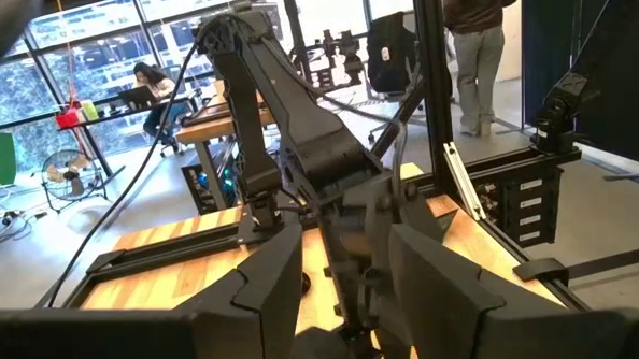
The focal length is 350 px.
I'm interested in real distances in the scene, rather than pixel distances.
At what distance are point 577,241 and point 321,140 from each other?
72.46 inches

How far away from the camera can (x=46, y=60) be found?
403.7 cm

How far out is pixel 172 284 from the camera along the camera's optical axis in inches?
24.55

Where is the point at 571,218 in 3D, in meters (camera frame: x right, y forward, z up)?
(1.318, 1.813, -0.205)

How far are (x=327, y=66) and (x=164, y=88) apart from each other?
7.577 feet

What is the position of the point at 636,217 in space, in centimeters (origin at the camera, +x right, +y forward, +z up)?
(156.6, 171.6, -18.9)

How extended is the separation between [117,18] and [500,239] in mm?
4820

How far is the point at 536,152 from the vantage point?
2.373ft

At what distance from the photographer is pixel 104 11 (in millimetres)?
3996

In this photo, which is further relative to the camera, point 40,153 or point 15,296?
point 40,153

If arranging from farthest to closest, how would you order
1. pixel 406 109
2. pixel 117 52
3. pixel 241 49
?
pixel 117 52 → pixel 406 109 → pixel 241 49

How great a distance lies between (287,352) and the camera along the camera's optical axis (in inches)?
3.23

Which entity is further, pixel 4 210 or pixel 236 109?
pixel 4 210

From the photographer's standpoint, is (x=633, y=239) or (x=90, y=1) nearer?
(x=633, y=239)

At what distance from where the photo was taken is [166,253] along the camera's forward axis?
70.7cm

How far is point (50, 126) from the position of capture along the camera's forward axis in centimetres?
416.7

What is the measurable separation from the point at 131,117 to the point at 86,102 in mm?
505

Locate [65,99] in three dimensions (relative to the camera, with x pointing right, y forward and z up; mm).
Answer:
(-3101, 4182, 977)

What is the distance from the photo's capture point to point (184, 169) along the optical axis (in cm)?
260.3

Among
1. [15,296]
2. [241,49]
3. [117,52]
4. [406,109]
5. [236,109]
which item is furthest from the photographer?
[117,52]

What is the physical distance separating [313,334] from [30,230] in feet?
13.86

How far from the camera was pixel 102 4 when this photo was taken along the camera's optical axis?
3974mm

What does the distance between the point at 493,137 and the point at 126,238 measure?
299.7 cm
